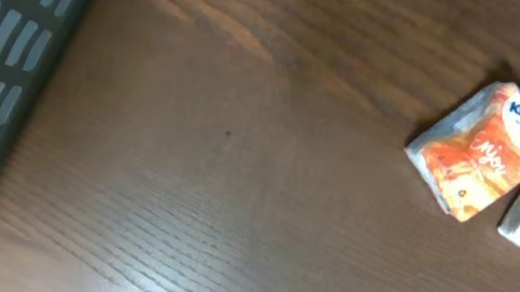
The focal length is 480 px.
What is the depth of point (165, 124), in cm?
31.7
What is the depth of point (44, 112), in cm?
32.1
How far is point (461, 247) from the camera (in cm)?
30.7
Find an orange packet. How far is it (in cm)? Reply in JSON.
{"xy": [488, 145], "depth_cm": 27.1}
